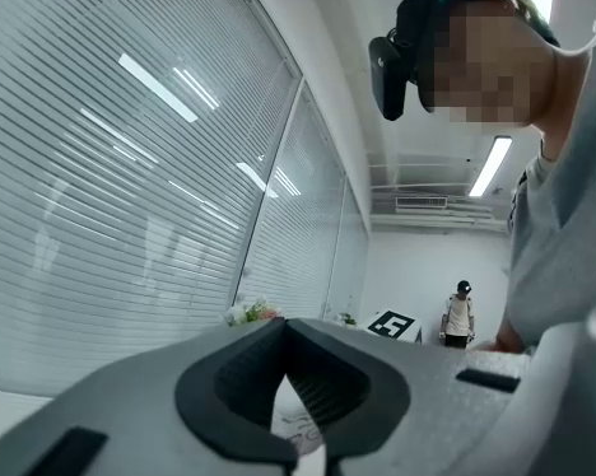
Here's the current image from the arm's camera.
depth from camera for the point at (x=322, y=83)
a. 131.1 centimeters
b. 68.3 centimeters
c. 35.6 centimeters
a.
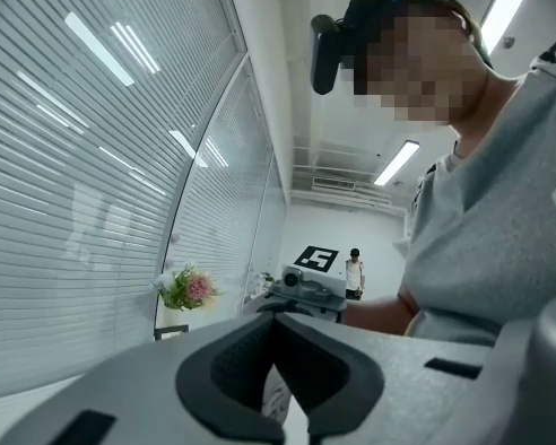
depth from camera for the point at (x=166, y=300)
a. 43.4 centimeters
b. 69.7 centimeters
a.
